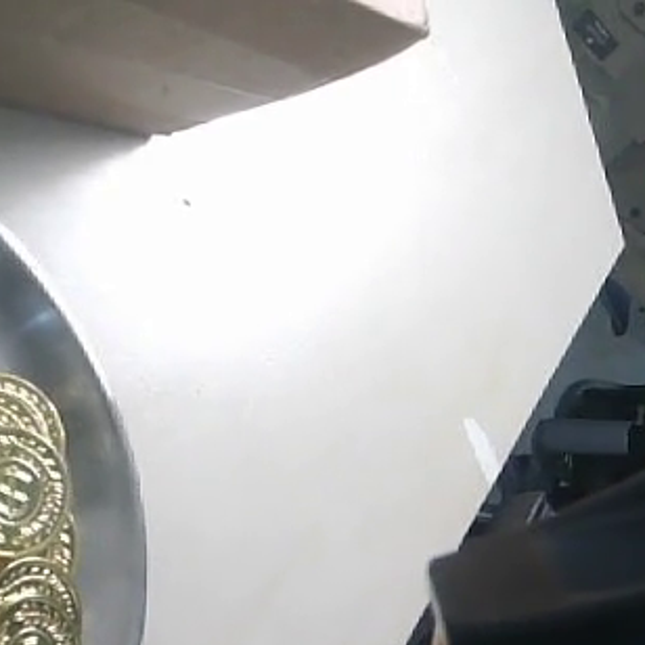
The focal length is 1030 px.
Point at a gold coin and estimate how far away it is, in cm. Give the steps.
Pixel: (9, 501)
Edge pixels: (7, 430), (7, 555)
Size in pixels = 555 − 430 = 125 px
Physical size ≈ 3.3 cm
Distance from the camera = focal length × physical size ÷ size in pixels = 1030 × 3.3 ÷ 125 = 27.2 cm
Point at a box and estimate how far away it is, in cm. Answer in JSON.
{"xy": [126, 63], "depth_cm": 27.9}
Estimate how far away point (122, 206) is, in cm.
33.5
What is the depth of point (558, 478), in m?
1.87
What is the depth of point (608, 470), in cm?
179.9
